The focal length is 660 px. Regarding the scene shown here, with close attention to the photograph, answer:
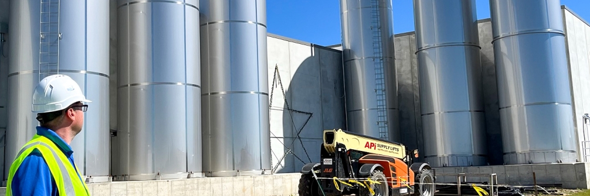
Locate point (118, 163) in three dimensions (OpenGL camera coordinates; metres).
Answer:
(-5.33, -1.99, -19.96)

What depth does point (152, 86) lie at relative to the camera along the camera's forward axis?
64.3 ft

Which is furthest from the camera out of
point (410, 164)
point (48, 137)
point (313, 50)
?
point (313, 50)

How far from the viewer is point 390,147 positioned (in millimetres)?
19241

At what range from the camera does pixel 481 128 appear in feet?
90.0

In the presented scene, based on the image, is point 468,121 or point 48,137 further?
point 468,121

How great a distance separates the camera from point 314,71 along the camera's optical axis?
2996 centimetres

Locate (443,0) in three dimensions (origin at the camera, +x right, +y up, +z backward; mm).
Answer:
(6113, 4052, -27650)

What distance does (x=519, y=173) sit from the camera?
25.5 meters

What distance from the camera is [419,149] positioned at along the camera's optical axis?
31.7 metres

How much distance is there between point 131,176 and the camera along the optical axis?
1944cm

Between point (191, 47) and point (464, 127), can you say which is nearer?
point (191, 47)

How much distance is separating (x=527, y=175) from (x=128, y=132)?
14837 millimetres

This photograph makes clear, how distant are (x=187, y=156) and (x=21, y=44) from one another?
18.9 feet

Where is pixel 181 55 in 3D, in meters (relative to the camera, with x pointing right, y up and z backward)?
(-3.47, 1.29, -20.18)

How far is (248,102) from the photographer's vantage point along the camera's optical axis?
2230cm

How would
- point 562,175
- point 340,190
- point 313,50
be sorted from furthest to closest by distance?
point 313,50
point 562,175
point 340,190

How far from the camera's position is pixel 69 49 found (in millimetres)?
17086

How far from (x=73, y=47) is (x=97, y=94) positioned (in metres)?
1.44

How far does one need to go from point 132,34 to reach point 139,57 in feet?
2.63

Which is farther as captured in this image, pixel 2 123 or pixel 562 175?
pixel 562 175

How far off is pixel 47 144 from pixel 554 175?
24.7 metres

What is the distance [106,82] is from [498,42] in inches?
637
